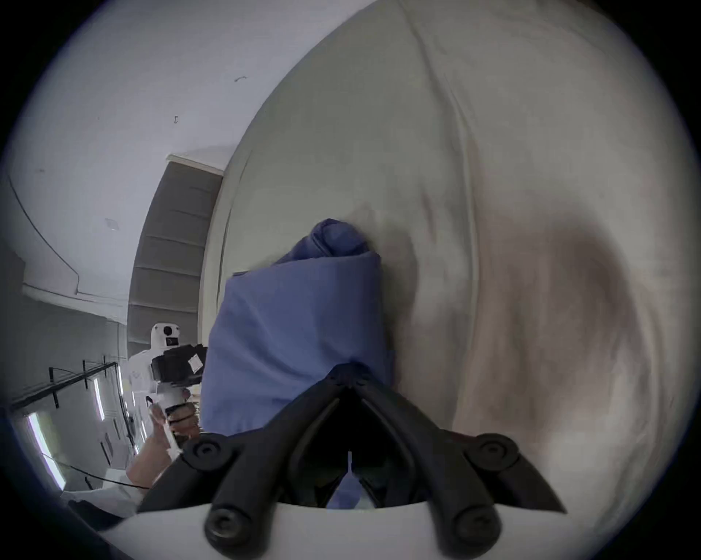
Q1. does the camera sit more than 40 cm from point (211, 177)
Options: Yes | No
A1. Yes

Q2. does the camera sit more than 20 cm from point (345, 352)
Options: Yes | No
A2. No

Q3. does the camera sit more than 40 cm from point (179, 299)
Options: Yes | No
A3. Yes

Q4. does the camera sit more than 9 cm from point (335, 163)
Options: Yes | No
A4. Yes

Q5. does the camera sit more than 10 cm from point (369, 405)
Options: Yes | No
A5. No

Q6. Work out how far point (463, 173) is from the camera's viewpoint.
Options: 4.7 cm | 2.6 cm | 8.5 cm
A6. 8.5 cm

